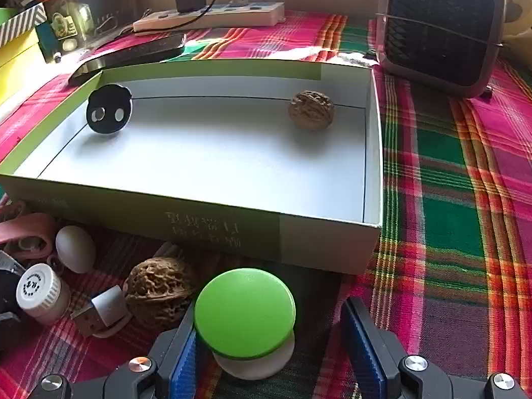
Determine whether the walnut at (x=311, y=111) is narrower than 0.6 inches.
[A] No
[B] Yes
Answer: A
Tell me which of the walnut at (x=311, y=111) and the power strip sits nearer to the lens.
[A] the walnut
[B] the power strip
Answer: A
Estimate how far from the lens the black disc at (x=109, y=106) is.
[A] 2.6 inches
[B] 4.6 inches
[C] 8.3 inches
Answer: C
